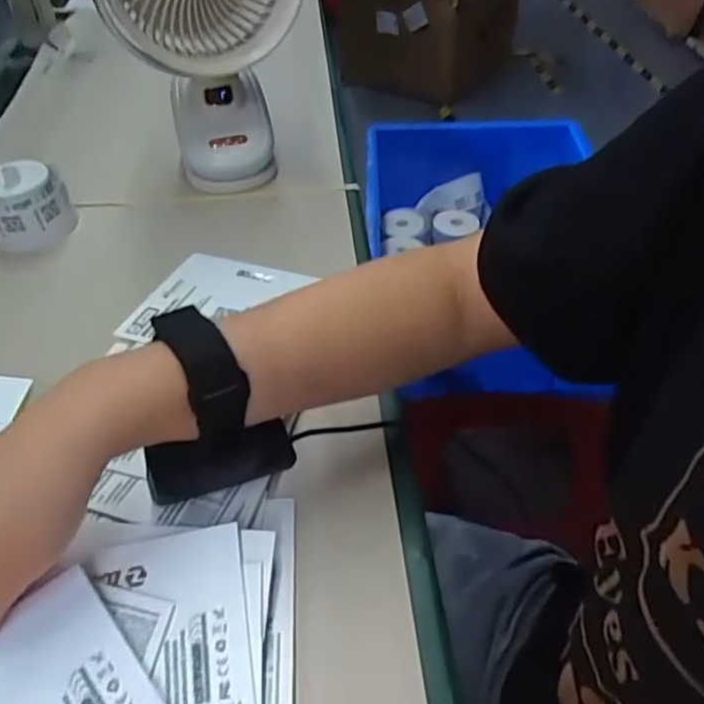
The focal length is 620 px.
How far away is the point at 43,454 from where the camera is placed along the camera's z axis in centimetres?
21.9

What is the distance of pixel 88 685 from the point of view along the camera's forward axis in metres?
0.248

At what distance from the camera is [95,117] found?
0.877 metres

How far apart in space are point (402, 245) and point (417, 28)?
1.649 metres

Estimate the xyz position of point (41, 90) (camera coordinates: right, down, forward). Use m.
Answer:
(-0.433, -0.365, 0.831)

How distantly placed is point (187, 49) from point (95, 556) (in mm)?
440

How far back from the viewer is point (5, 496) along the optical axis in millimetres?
216

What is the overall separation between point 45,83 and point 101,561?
77.7cm

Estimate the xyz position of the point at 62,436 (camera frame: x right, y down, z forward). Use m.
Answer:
(-0.105, 0.030, 0.223)

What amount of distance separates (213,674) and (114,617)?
4.9 cm

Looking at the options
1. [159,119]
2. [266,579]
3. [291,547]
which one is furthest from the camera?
[159,119]

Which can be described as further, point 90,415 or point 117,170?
point 117,170

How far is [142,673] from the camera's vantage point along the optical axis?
0.256 metres

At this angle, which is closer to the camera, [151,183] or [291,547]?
[291,547]

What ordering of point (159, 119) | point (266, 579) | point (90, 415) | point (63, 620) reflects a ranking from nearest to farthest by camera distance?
point (90, 415) → point (63, 620) → point (266, 579) → point (159, 119)

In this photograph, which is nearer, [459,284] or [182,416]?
[182,416]

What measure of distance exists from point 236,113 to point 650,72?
2460 mm

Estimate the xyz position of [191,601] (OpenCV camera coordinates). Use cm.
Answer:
(-7.1, 10.9, 27.6)

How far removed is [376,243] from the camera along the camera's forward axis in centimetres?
87.4

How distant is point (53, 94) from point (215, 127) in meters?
0.452

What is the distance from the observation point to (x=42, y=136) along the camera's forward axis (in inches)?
34.54

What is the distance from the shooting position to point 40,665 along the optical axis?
247mm

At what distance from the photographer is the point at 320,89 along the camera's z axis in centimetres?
115.5
